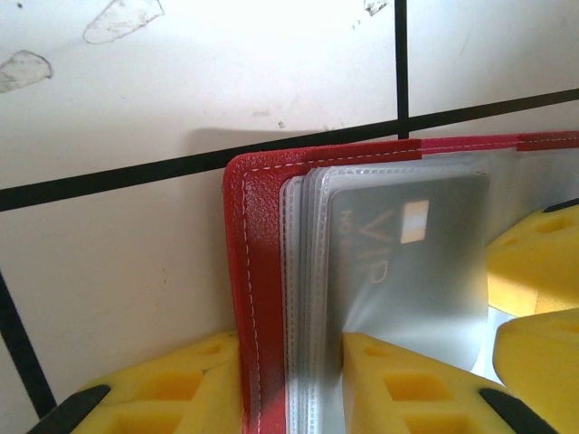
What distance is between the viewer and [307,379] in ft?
0.301

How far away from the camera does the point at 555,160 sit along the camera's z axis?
0.126 meters

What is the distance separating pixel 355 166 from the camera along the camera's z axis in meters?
0.083

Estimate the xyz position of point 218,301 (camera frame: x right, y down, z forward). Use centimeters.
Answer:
(-1.7, 2.0, 8.8)

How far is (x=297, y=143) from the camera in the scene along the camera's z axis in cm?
8.6

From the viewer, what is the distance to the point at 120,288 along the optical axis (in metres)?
0.077

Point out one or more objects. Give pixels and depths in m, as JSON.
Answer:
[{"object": "red cover", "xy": [258, 271], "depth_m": 0.081}, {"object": "grey credit card", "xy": [407, 271], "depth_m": 0.097}]

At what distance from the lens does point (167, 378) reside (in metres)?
0.070

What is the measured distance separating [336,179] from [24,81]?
0.061 metres

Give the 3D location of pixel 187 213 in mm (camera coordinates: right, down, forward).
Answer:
(-22, -1, 79)

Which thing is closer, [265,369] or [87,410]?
[87,410]

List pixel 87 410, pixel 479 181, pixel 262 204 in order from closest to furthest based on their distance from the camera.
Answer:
pixel 87 410 < pixel 262 204 < pixel 479 181

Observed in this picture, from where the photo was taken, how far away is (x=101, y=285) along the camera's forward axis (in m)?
0.075

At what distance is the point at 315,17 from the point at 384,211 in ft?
0.156

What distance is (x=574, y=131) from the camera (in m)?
0.129

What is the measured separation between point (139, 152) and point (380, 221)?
5.7 centimetres

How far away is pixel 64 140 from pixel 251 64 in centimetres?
4.0

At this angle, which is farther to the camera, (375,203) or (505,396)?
(375,203)
